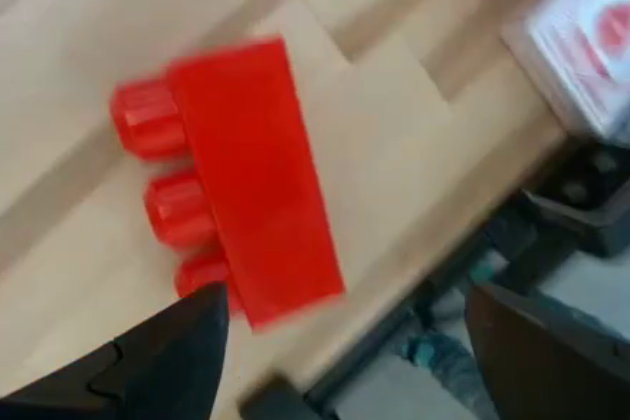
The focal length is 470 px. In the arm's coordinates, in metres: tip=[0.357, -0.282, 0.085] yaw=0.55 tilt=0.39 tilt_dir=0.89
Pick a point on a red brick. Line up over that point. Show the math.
Red brick: pixel (230, 190)
Where the gripper would land: (281, 237)
Gap right in the picture ≈ -0.017 m
Gap up in the picture ≈ 0.018 m
Picture right, in the arm's axes = (cos(yaw), sin(yaw)) = (cos(0.55), sin(0.55)) = (0.853, 0.523)
Picture up, in the arm's axes = (-sin(yaw), cos(yaw)) = (-0.523, 0.853)
Move = gap right × picture right + gap up × picture up = -0.017 × (0.853, 0.523) + 0.018 × (-0.523, 0.853) = (-0.024, 0.006) m
Target = tip + move = (0.357, -0.282) + (-0.024, 0.006) = (0.333, -0.276) m
Length of the move = √((-0.024)² + 0.006²) = 0.025 m
Lined up before moving (within 0.02 m)? 0.025 ≥ 0.02, so no
